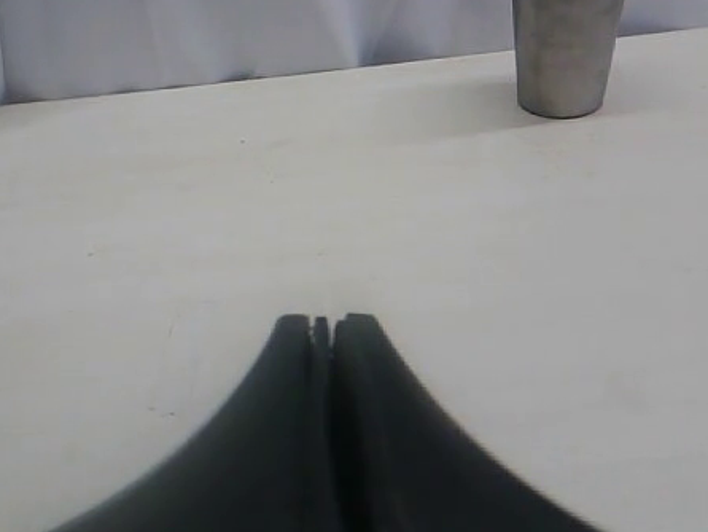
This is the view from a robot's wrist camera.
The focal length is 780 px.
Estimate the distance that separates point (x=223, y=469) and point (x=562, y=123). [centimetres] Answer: 52.2 cm
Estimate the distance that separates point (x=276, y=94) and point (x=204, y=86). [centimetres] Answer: 7.0 cm
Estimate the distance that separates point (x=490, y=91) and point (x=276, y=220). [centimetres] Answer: 22.4 cm
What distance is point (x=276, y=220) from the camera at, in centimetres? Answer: 49.2 cm
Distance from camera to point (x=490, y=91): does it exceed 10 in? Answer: Yes
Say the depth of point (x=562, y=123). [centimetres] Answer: 55.8 cm
